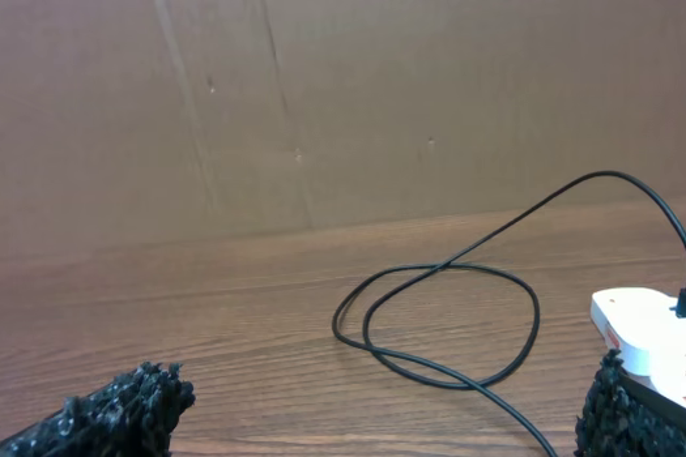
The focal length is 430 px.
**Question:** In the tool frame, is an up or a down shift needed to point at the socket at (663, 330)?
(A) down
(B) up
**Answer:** A

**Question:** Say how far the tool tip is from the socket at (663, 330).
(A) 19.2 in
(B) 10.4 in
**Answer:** B

